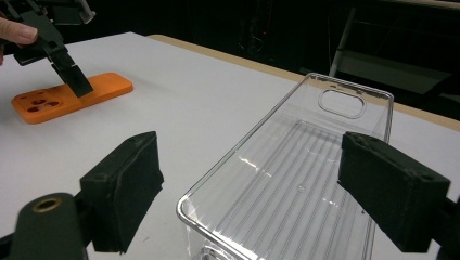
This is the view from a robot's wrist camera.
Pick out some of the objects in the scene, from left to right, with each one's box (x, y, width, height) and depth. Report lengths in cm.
- orange phone case: [11, 73, 122, 50], 31.5 cm
- clear plastic bin: [177, 74, 216, 186], 23.5 cm

